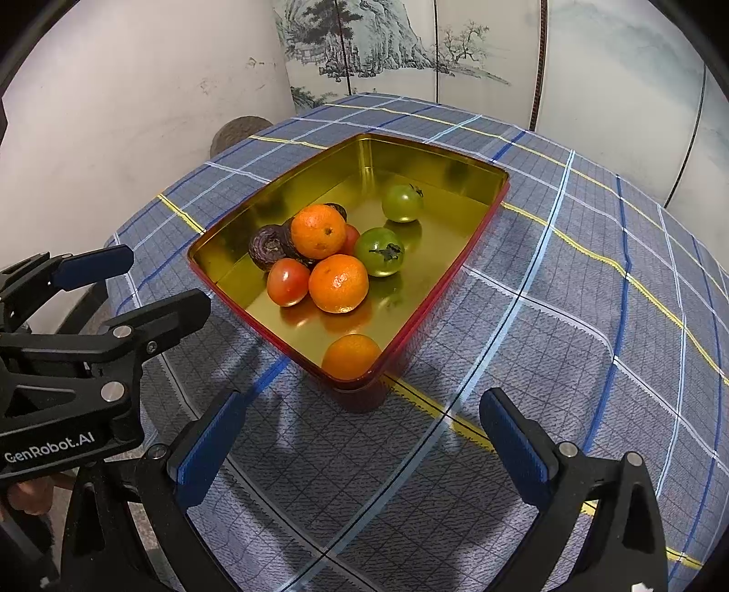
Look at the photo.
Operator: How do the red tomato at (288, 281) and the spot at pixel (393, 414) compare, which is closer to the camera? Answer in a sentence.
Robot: The spot at pixel (393, 414) sits closer.
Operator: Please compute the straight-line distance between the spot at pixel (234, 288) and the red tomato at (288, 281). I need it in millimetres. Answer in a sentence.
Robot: It comes to 69 mm.
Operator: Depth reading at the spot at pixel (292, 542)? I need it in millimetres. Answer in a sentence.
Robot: The camera is 112 mm from the spot at pixel (292, 542).
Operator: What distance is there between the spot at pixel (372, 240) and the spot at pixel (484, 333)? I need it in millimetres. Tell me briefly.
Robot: Roughly 101 mm.
